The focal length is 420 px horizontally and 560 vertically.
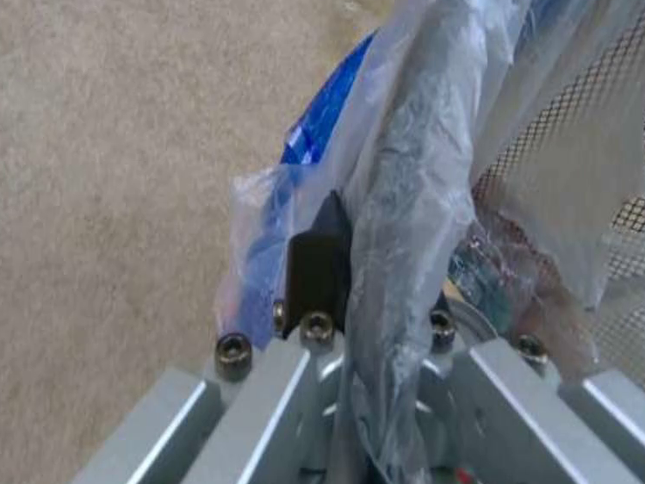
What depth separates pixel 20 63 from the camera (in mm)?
451

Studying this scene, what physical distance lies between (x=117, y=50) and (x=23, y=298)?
241mm

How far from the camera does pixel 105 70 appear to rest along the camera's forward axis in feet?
1.576

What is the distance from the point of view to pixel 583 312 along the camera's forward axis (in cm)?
20.7

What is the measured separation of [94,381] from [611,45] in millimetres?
413

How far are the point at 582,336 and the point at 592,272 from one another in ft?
0.083

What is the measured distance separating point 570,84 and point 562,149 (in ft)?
0.099

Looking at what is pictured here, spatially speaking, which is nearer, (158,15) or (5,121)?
(5,121)

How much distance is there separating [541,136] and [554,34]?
0.050 meters

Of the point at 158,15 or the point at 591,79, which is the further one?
the point at 158,15

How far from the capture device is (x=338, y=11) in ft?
2.071

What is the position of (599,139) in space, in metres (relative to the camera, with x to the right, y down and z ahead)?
(0.112, -0.031, 0.172)

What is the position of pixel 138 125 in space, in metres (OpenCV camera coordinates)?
(-0.210, -0.100, 0.472)

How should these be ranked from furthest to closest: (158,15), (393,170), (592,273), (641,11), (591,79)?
(158,15) > (592,273) > (591,79) > (641,11) > (393,170)

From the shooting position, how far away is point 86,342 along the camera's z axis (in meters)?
0.388

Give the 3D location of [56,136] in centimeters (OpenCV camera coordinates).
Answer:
(-28.4, -8.5, 43.8)

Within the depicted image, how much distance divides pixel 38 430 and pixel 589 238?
417mm

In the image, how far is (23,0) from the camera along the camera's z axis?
0.475 metres

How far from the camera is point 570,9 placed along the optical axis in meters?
0.129

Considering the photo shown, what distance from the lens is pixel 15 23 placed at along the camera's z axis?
1.518 feet

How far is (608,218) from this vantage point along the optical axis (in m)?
0.189

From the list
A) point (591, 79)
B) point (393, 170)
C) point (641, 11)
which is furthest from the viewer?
point (591, 79)

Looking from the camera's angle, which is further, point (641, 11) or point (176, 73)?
point (176, 73)
